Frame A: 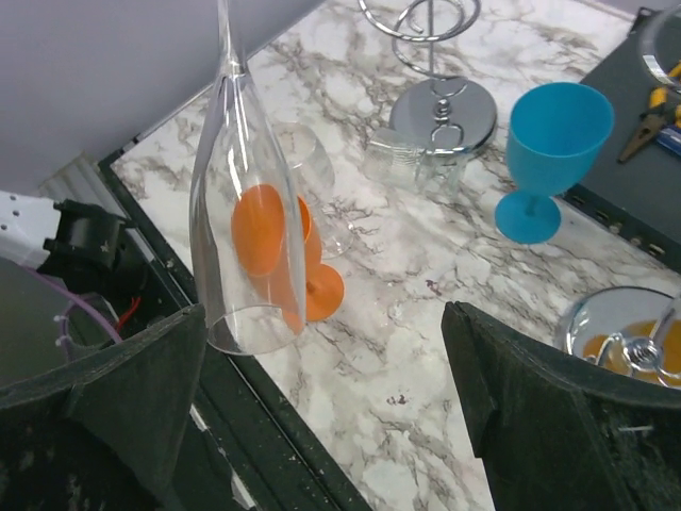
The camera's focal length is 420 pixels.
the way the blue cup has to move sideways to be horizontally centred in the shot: left.
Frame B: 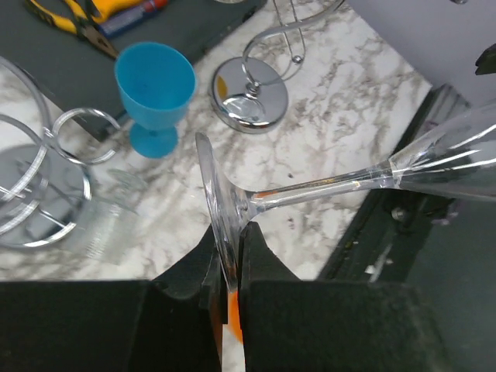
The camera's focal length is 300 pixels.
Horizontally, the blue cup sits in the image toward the left.
